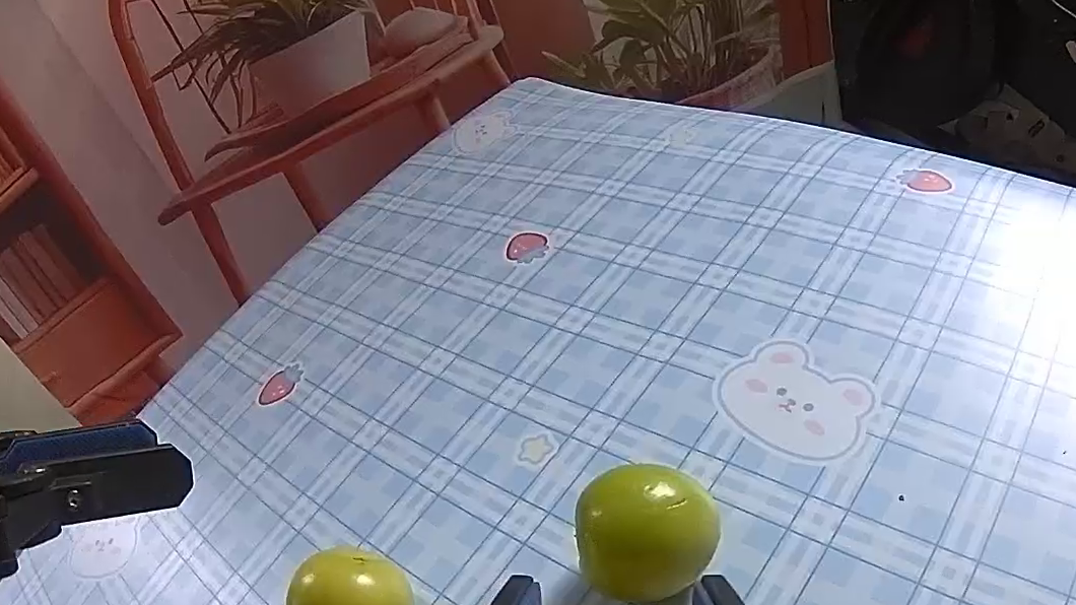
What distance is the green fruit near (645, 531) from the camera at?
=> 23.6 centimetres
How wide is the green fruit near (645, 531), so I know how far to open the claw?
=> 4.8 centimetres
